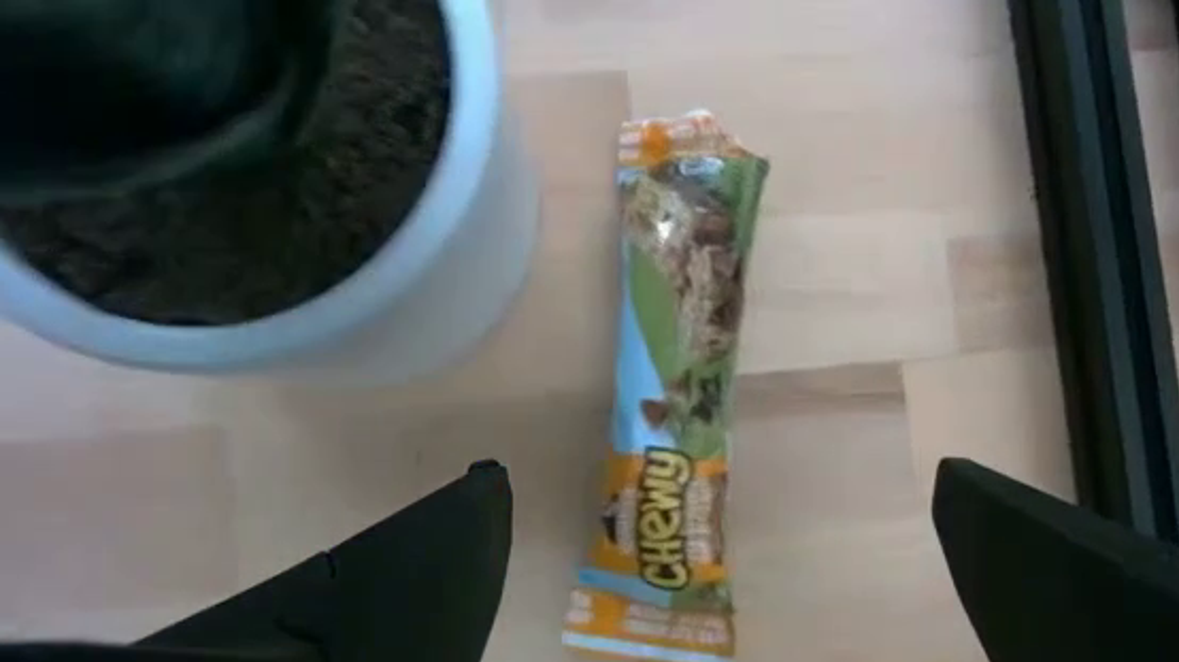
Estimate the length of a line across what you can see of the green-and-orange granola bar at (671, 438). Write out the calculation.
Real size: about 14.2 cm
Edge pixels: (647, 659), (707, 113)
Apparent size = sqrt((707 - 647)^2 + (659 - 113)^2) = 549 px
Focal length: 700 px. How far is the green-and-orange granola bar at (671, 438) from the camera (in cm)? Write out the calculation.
Distance from the camera = focal length * real size / apparent size = 700 * 14.2 / 549 = 18.1 cm
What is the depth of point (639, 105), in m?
0.19
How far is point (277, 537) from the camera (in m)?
0.18
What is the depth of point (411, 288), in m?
0.12
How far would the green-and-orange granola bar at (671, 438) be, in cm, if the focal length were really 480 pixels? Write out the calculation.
Distance from the camera = focal length * real size / apparent size = 480 * 14.2 / 549 = 12.4 cm
